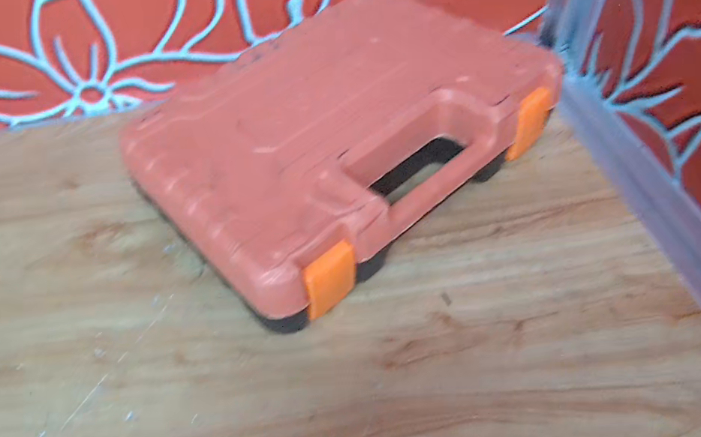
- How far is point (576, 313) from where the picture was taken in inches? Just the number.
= 12.4
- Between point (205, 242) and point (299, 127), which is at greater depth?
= point (299, 127)
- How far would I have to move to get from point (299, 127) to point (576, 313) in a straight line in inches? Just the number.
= 7.9
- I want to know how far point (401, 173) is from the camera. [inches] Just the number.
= 14.8
